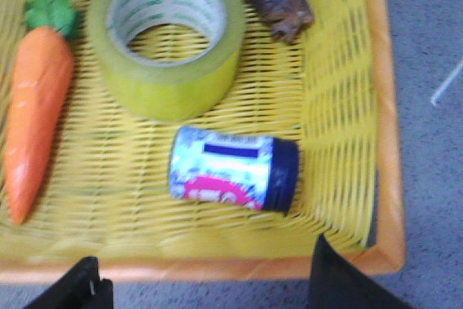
Which direction, right or left, do you sweep the toy carrot to get it farther from the gripper, as the camera sees it?
left

Sorting the tape and the toy carrot by pixel row counted from the top, smallest first, which ends up first in the list: the toy carrot or the tape?
the tape

A box must be placed so both the tape and the toy carrot are to its left in the image. Which one should it sit just beside, the toy carrot or the tape?
the tape

